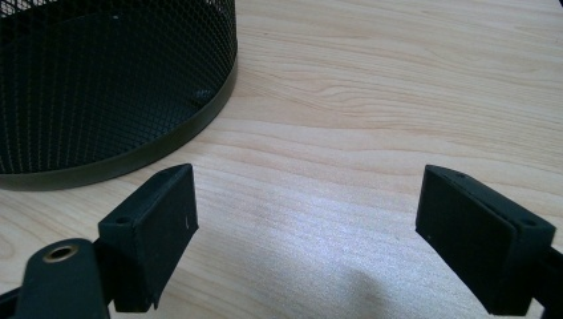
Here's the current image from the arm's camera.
**Question:** If I'm looking through this camera, how far away is the basket at 100,80 (cm)? Tell me briefly.
**Answer:** 11.2 centimeters.

